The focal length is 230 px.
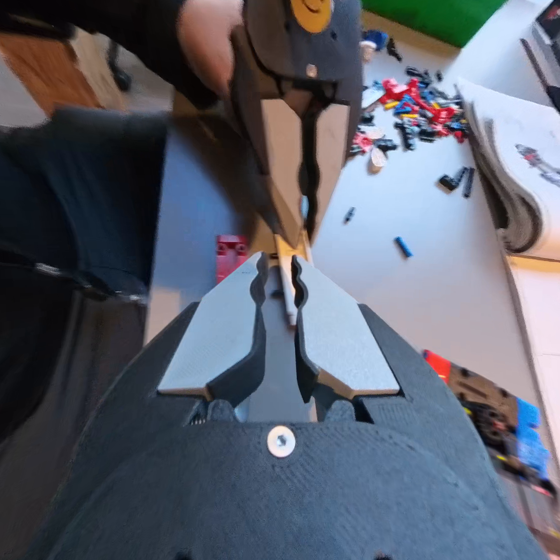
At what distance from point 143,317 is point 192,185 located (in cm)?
15.6

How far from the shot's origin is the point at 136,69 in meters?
1.061

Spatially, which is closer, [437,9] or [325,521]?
[325,521]

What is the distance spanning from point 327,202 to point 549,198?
24.8 cm

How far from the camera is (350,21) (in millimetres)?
140

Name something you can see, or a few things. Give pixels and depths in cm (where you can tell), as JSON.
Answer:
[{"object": "open booklet", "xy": [515, 194], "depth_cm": 25.6}, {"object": "white panel", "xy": [286, 288]}]

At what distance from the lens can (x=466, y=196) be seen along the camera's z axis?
280 mm

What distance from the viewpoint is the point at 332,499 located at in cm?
4.2

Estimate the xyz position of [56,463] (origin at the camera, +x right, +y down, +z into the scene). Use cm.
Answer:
(-18.3, 15.0, 19.2)

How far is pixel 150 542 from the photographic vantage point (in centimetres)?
3.8

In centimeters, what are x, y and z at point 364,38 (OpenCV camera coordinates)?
(11.8, -33.6, 32.6)

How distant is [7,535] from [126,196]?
1.008 feet

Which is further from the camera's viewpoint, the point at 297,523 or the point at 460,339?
the point at 460,339

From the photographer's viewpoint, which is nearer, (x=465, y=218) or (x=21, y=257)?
(x=21, y=257)

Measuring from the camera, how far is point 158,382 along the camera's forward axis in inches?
2.57

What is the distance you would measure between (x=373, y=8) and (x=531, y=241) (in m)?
0.399

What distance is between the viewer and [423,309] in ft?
0.729

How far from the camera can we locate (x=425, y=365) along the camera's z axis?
0.233 ft
